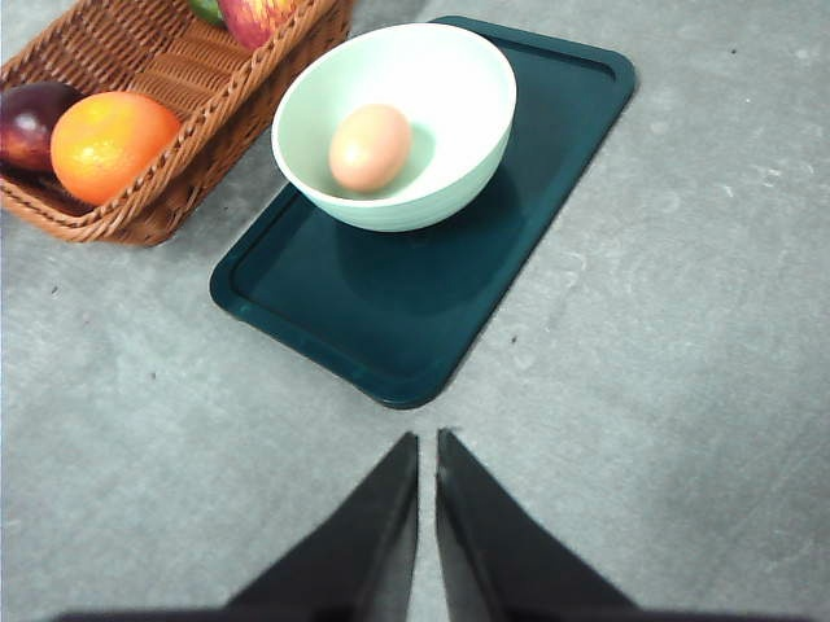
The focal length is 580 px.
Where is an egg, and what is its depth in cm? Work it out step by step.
Pixel: (372, 139)
Edges: (355, 191), (384, 105)
Size in the image = √((384 − 355)² + (191 − 105)²) = 91 px
True size ≈ 5.3 cm
Depth = focal length × true size ÷ size in the image = 580 × 5.3 ÷ 91 = 33.8 cm
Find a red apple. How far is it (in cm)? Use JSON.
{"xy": [252, 20], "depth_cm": 39.0}
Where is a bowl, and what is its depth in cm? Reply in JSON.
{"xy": [438, 71], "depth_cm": 34.9}
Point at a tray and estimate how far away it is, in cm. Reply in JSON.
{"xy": [387, 310], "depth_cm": 32.1}
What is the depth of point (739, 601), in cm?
23.2
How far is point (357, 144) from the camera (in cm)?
32.7
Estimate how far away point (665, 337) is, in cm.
28.9
